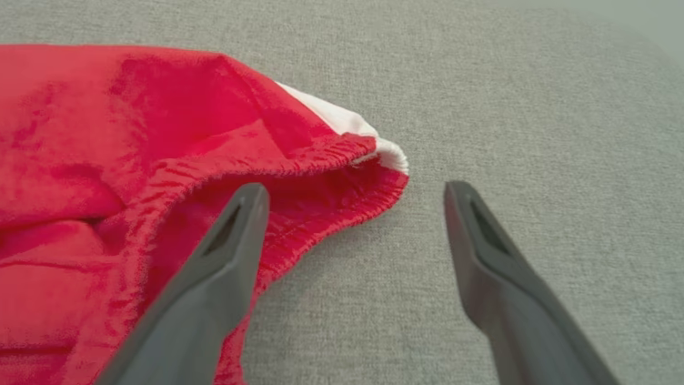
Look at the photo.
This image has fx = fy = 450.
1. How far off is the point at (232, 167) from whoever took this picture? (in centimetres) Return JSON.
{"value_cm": 13}
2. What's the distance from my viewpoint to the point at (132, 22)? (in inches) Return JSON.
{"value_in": 9}
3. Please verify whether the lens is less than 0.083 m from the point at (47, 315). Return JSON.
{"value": false}
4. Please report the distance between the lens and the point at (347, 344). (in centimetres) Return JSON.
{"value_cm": 17}
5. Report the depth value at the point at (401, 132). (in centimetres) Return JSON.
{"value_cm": 22}
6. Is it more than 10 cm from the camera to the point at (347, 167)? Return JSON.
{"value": true}
